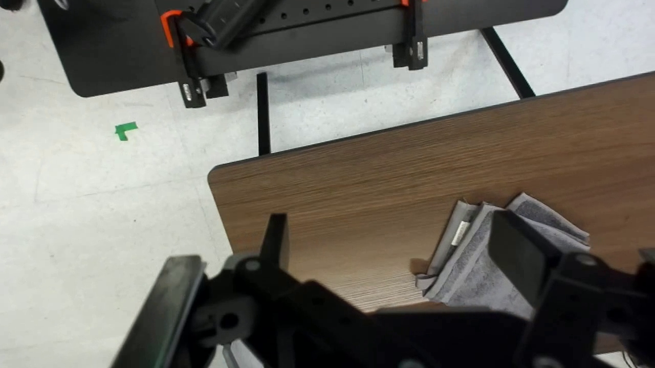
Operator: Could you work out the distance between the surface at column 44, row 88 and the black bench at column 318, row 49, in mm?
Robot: Approximately 1171 mm.
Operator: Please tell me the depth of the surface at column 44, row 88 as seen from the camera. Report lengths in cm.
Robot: It's roughly 119.9 cm from the lens.
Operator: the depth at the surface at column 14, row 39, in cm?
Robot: 113.9 cm, roughly.
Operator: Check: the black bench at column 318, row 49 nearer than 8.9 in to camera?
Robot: no
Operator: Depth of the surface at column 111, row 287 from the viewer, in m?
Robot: Maybe 1.511 m.
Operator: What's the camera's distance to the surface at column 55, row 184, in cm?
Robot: The camera is 133.3 cm from the surface at column 55, row 184.
